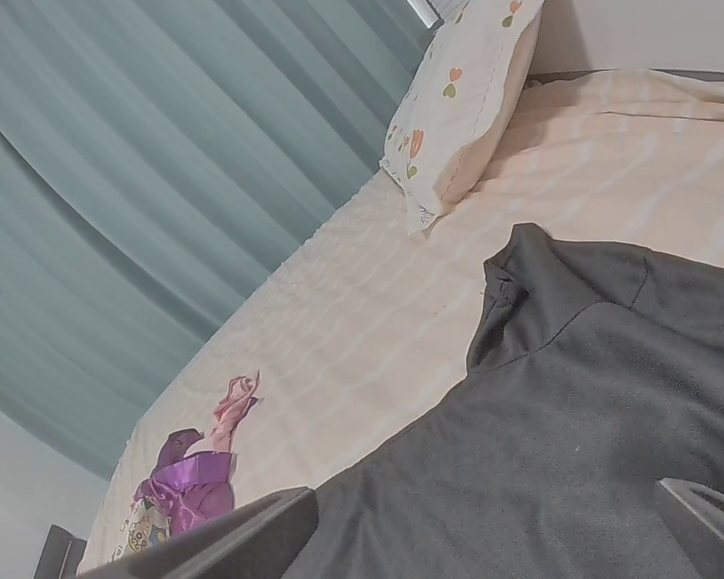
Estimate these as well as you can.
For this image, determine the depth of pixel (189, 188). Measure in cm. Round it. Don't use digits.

one hundred forty-nine centimetres

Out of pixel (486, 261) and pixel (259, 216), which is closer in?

pixel (486, 261)

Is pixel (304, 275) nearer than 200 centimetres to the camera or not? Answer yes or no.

yes

